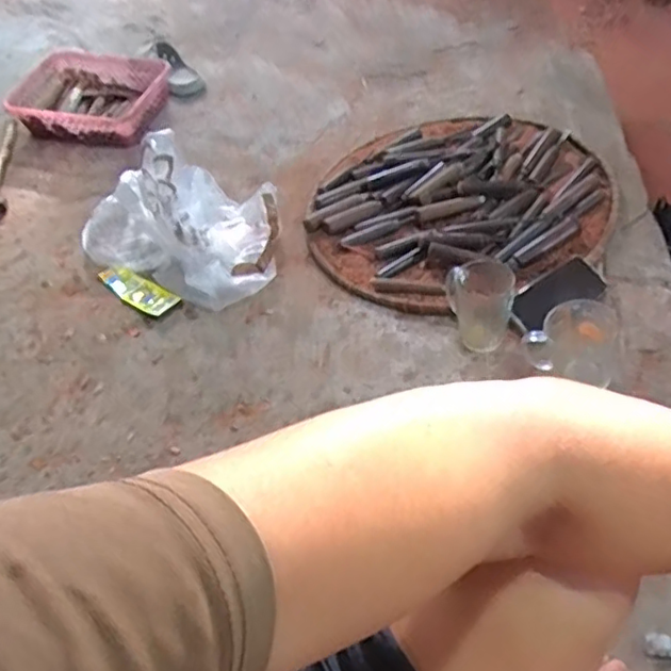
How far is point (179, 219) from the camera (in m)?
1.036
